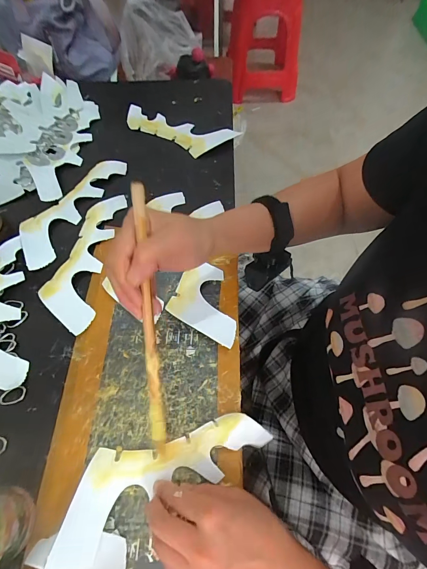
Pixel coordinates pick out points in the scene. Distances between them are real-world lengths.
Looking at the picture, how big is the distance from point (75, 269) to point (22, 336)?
0.108 m

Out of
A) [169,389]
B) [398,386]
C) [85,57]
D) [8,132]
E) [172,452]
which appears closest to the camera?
[398,386]

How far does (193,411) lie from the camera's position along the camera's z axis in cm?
34.6

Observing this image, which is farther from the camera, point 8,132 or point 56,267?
point 8,132

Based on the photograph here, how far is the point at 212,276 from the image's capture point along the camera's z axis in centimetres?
41.8

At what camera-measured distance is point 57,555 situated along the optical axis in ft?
0.879

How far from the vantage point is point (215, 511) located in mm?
253

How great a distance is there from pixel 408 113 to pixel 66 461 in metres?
2.924

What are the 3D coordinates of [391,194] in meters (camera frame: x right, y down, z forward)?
(0.188, -0.096, 0.322)

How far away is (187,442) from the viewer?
12.73 inches

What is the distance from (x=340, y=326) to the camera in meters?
0.260

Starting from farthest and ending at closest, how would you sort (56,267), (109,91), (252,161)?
(252,161)
(109,91)
(56,267)

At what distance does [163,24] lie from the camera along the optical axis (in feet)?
2.794

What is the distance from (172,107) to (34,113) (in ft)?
0.846

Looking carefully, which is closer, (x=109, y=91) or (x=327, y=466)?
(x=327, y=466)

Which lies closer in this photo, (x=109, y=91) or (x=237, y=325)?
(x=237, y=325)

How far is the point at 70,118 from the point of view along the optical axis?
0.580 m

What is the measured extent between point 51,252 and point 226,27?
207.4cm

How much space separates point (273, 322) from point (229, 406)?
0.199 m

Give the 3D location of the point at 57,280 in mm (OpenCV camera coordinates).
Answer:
(-216, -5, 420)

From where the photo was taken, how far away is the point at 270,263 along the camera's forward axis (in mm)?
364

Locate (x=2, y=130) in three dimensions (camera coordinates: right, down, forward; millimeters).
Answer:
(-371, -270, 534)

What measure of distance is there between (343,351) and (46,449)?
0.330 meters
